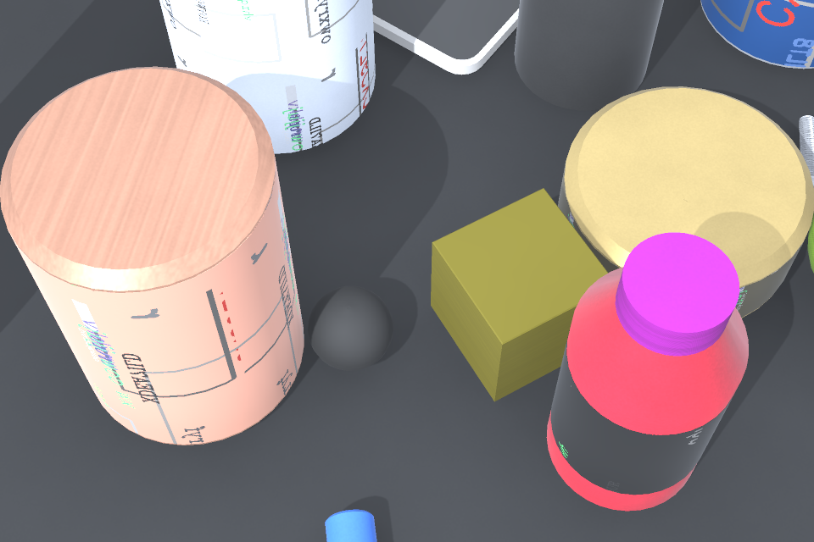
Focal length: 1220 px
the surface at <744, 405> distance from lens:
41.0 cm.
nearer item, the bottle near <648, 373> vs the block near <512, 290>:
The bottle.
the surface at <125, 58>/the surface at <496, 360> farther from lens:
The surface at <125, 58>.
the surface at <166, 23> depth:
42.8 cm.
